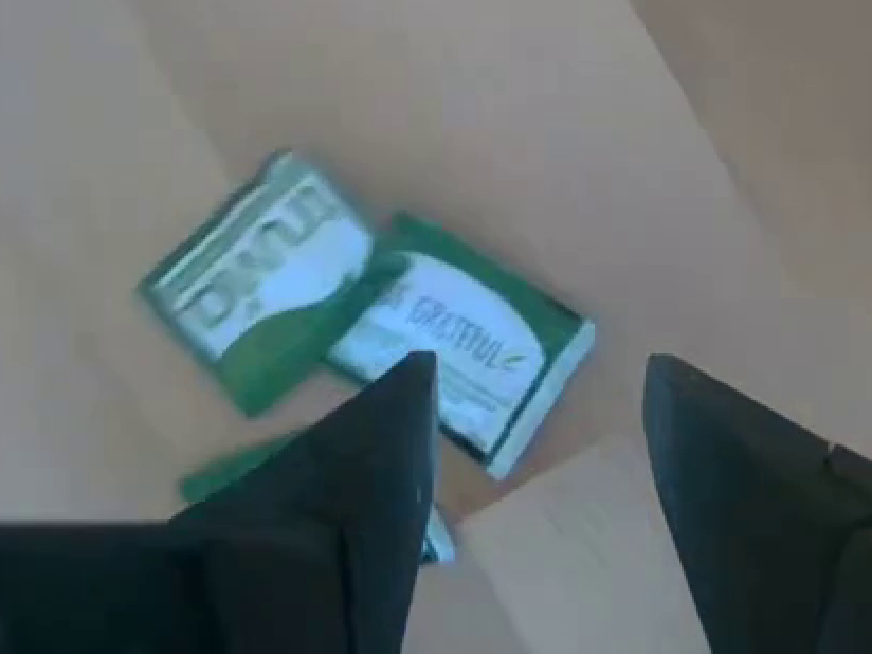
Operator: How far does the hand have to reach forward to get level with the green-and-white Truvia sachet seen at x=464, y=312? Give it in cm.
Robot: ~3.9 cm
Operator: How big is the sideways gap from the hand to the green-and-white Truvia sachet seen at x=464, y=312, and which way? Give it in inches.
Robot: Left: 0.5 in
